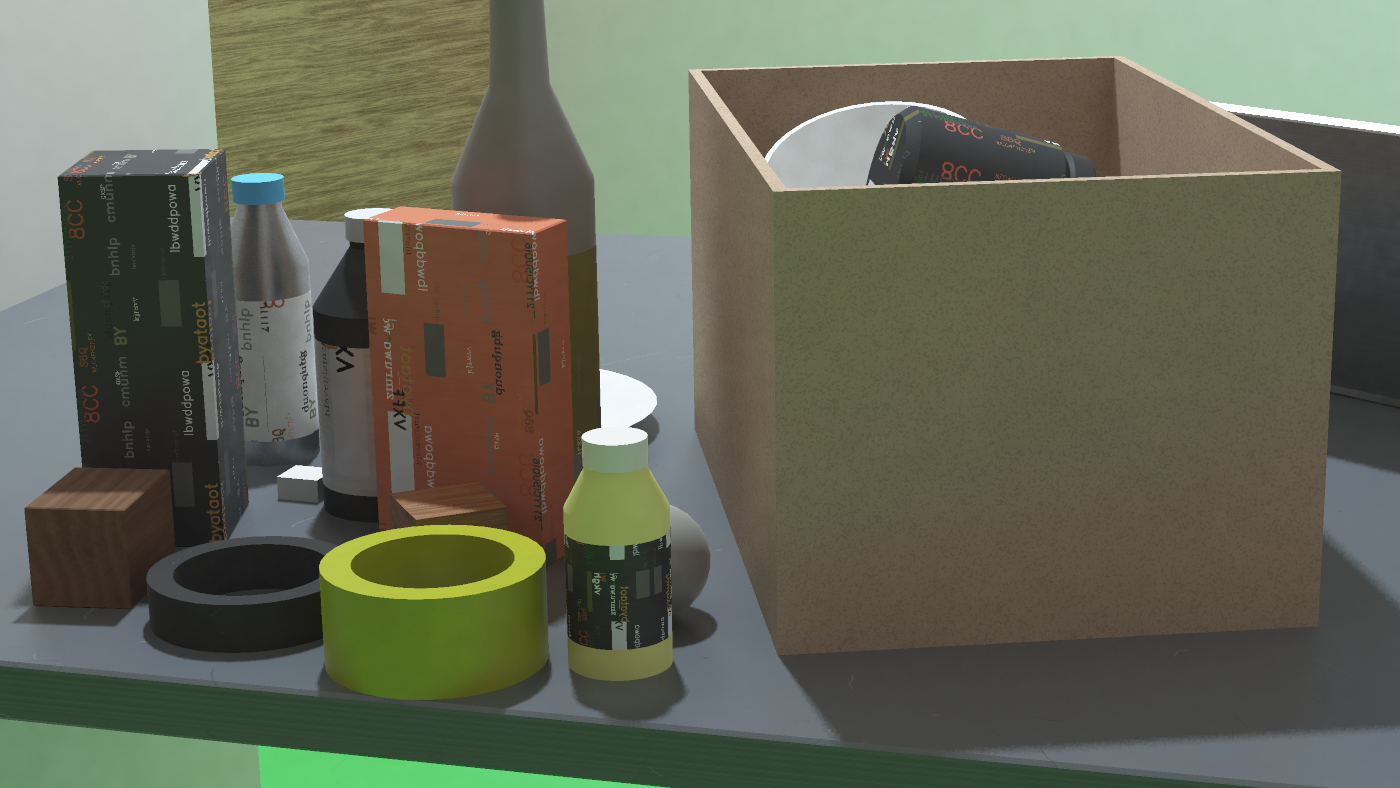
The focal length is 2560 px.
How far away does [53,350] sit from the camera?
69.83 inches

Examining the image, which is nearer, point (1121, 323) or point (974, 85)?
point (1121, 323)

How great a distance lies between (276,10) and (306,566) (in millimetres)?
4020

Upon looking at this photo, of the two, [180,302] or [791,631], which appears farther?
[180,302]

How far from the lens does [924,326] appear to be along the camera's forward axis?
1.160 metres

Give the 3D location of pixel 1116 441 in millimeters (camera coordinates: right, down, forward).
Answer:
(193, 22, 1185)

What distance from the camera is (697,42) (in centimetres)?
527.7

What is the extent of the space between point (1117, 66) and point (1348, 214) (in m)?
0.160

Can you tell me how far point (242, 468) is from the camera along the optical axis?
4.636 ft

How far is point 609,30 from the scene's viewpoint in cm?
543.2

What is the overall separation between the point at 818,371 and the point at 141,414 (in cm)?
39.1

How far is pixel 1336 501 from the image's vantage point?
140.4 cm

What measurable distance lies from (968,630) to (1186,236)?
210 mm

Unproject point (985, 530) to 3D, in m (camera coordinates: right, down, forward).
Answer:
(0.133, 0.063, 1.190)

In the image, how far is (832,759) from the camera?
1.099 m

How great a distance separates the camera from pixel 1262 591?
121.2cm

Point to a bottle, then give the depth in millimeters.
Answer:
(273, 326), 1479 millimeters

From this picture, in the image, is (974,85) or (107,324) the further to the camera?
(974,85)
